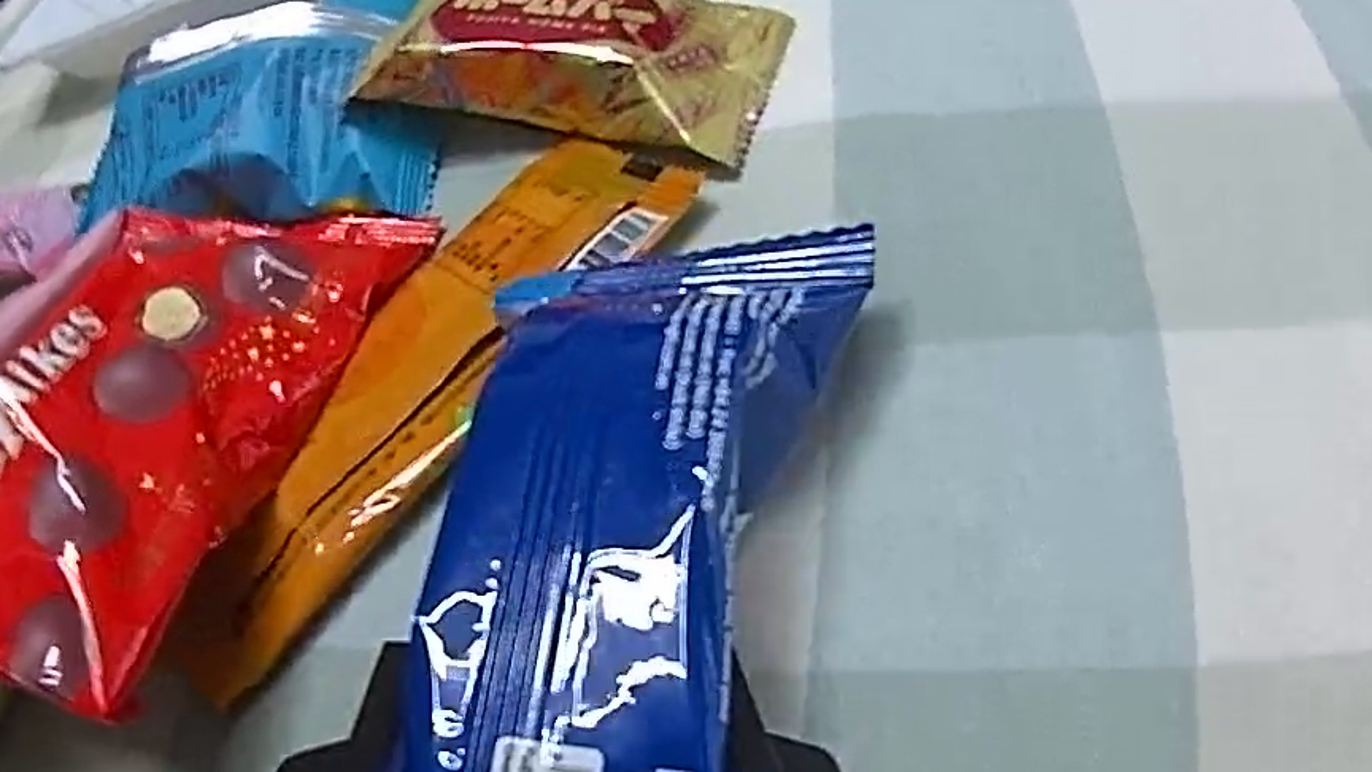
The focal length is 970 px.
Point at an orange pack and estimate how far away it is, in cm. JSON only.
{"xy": [437, 401], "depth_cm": 15.5}
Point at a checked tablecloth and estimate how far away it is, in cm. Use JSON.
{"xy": [1263, 210], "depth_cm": 11.9}
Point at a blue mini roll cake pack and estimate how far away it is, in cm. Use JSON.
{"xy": [596, 687], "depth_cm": 9.4}
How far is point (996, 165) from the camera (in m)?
0.143
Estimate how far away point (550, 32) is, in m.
0.174
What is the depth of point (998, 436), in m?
0.121
